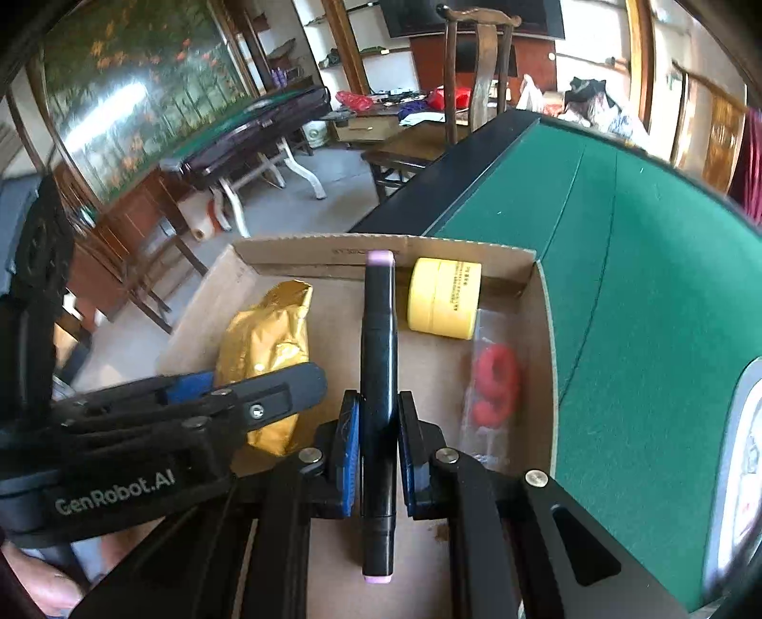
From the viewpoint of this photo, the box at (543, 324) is 13 cm away.
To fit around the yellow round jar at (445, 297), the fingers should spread 3 cm.
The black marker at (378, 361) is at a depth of 11 cm.
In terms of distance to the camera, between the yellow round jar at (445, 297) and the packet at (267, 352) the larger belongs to the yellow round jar.
